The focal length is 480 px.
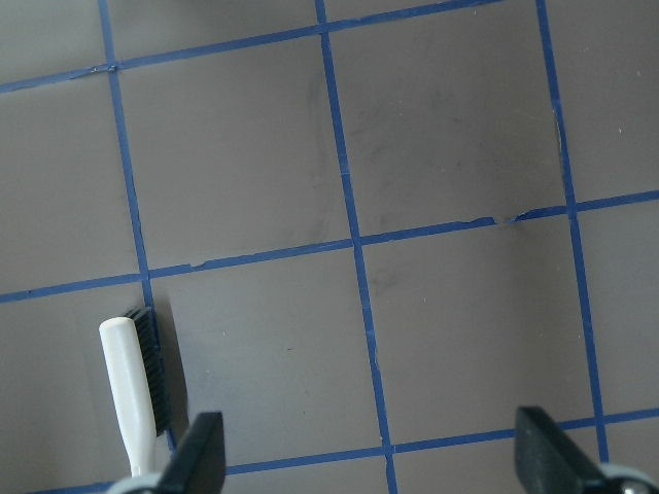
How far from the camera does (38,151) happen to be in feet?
1.766

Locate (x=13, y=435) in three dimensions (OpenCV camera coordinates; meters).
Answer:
(-0.381, 0.228, 0.560)

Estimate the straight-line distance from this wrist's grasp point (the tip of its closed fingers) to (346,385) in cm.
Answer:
39.2

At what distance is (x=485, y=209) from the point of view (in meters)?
0.523

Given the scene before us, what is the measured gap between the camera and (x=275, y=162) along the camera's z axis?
1.742 feet

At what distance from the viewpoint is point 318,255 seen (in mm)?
534

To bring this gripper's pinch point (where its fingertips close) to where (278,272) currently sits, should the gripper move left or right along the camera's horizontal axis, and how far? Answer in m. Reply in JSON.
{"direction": "left", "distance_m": 0.075}

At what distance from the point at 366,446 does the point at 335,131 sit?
14.05 inches

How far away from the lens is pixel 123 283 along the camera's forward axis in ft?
1.784

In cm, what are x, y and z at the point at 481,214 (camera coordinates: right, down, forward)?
(16.0, -3.2, 52.4)

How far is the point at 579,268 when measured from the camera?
1.712 ft

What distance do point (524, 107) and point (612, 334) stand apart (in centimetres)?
26.8

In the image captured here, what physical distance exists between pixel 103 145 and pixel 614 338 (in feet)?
1.996

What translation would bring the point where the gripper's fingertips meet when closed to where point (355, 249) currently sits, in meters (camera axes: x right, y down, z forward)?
(0.012, -0.053, 0.372)

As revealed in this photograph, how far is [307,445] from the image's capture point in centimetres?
54.3

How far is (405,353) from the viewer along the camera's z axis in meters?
0.534

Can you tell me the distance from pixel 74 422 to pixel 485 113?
1.927 feet

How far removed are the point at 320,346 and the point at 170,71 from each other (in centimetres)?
35.1

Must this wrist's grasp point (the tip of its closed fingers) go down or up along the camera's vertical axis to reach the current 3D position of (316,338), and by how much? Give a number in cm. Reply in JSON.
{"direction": "down", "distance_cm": 4.7}

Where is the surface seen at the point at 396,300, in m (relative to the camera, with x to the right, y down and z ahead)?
(0.069, 0.063, 0.532)

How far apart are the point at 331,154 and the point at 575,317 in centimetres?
32.4

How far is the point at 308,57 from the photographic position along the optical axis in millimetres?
524
